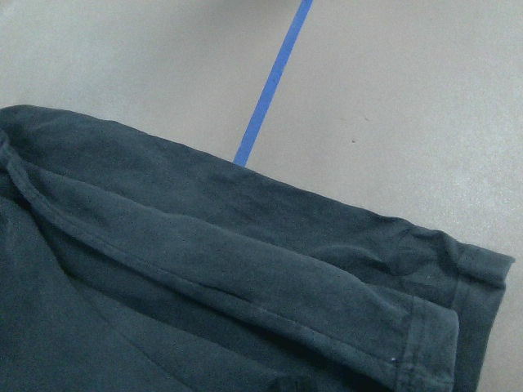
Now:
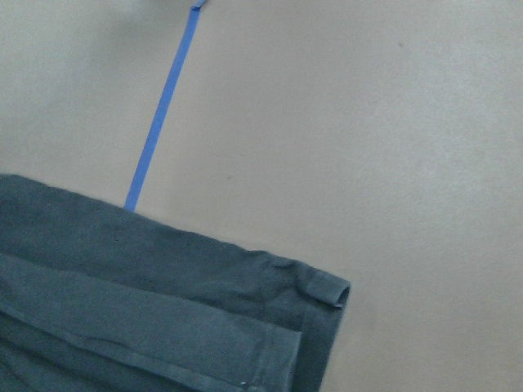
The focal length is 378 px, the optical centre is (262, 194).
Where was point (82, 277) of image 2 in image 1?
[195, 223]
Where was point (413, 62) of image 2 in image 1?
out of view
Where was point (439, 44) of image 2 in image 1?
out of view
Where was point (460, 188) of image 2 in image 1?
out of view
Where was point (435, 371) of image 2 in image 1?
out of view
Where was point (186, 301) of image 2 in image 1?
[317, 258]
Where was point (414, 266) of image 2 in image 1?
out of view
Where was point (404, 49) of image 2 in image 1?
out of view
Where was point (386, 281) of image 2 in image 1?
out of view
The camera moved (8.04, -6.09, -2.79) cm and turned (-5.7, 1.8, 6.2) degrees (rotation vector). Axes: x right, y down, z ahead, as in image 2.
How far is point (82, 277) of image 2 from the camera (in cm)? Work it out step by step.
Same point in image 1: (195, 223)
Lens distortion: small
With the camera's turn undone = (195, 223) rotated by (5.7, -1.8, -6.2) degrees = (184, 193)
Shift in x = 184 - 82 = 102 px
Pixels from centre = 184 - 262 = -78 px
Depth = (focal length * move right - pixels from centre * move ahead) / shift = (378 * 8.04 - (-78) * (-2.79)) / 102 = (3039.12 - 217.62) / 102 = 2821.5 / 102 = 27.7 cm
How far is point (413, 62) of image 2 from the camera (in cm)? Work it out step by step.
Same point in image 1: out of view, so can't triangulate
Estimated depth ~ 30.2 cm
